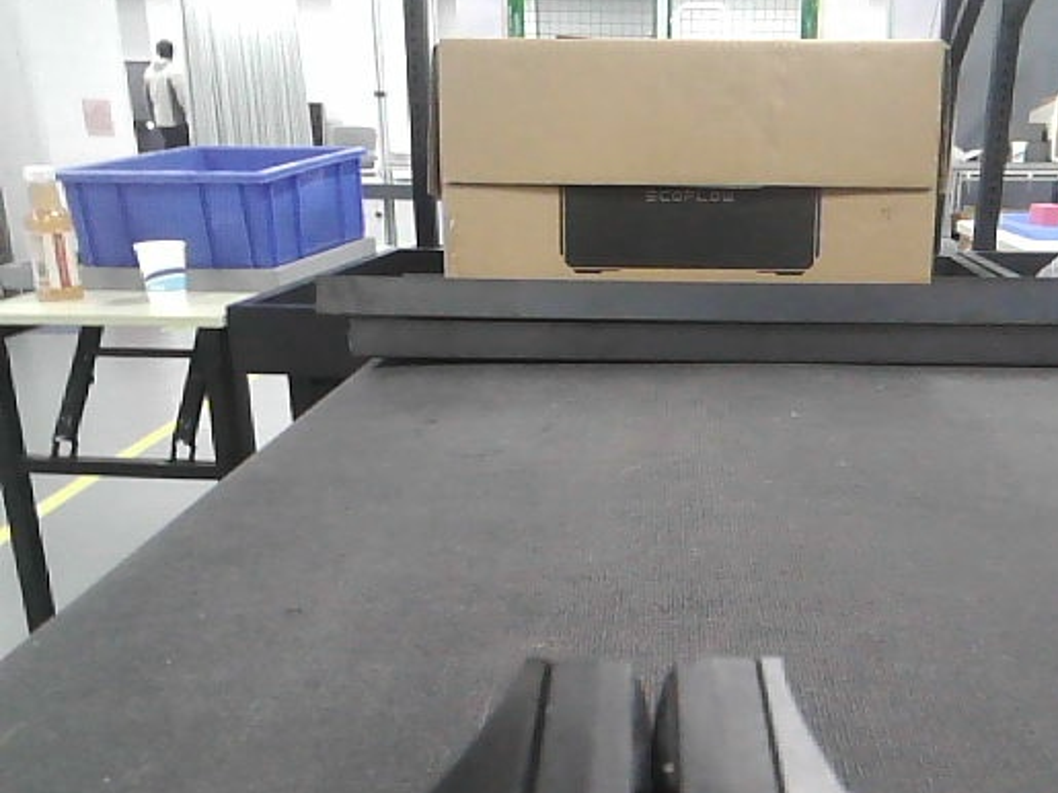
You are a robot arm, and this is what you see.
**Question:** So the gripper opens to 20 inches. Is the cardboard box at (x=600, y=159) too wide for it?
A) No
B) Yes
**Answer:** A

**Question:** The cardboard box at (x=600, y=159) is the destination. Which way should the blue bin at (x=249, y=206) be pushed: left or right?
A) right
B) left
**Answer:** A

**Question:** Would carrying the blue bin at (x=249, y=206) to the cardboard box at (x=600, y=159) move it farther from the camera or closer to the camera?
A) closer
B) farther
**Answer:** A

